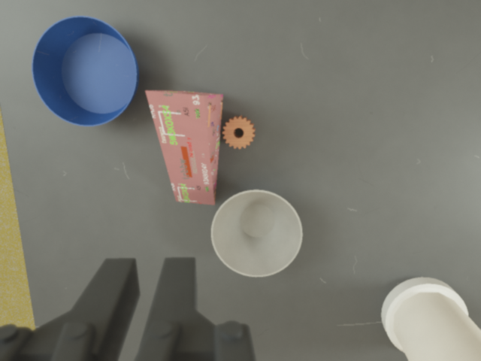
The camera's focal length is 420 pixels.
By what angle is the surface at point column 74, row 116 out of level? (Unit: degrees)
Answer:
roughly 77 degrees
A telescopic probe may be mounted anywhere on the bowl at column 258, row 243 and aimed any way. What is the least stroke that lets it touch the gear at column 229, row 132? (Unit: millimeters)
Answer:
roughly 46 millimetres
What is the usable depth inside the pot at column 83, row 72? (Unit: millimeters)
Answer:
roughly 40 millimetres
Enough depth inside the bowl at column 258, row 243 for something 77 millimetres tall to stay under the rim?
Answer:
nope
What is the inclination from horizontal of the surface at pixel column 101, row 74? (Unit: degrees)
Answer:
roughly 0 degrees
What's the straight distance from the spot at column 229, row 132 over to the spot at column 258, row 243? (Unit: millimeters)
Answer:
roughly 128 millimetres
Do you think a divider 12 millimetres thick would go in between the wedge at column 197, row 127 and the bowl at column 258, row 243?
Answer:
yep
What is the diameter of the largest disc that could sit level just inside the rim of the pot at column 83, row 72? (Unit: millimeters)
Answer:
roughly 102 millimetres
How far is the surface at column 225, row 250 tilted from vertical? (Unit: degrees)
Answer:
roughly 27 degrees
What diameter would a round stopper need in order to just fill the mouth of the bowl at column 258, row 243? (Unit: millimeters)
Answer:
roughly 89 millimetres
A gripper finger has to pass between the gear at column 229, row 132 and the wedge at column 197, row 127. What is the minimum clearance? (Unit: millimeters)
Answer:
roughly 5 millimetres
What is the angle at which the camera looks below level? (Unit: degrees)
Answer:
roughly 78 degrees
